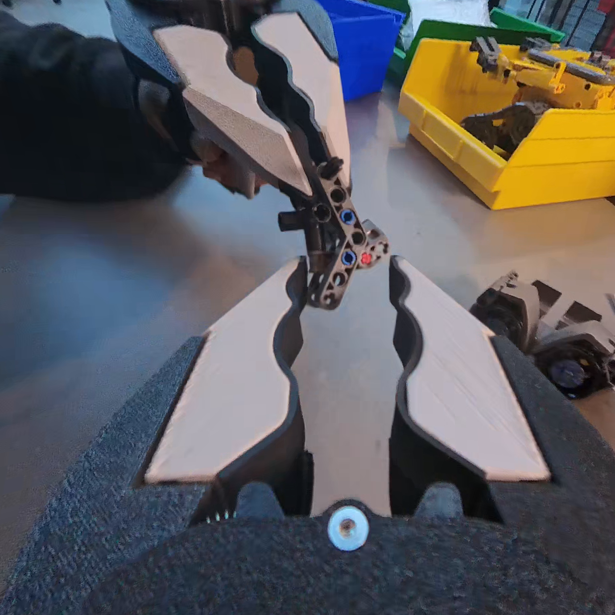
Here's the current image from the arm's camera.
What's the distance from my viewpoint to the surface at (238, 122)?
Answer:
Roughly 5.2 inches from the viewpoint.
Tell me the distance from the camera to the surface at (403, 376).
Answer:
The camera is 3.5 inches from the surface at (403, 376).
Give me the range from the camera to the surface at (605, 15).
Answer:
The camera is 135.8 inches from the surface at (605, 15).
So how far away from us is the surface at (180, 519) in this picture?
Answer:
It's roughly 2.4 inches from the lens.
Give an estimate of the distance between the surface at (238, 122) and the surface at (403, 376).
Answer:
Estimated: 4.2 inches.
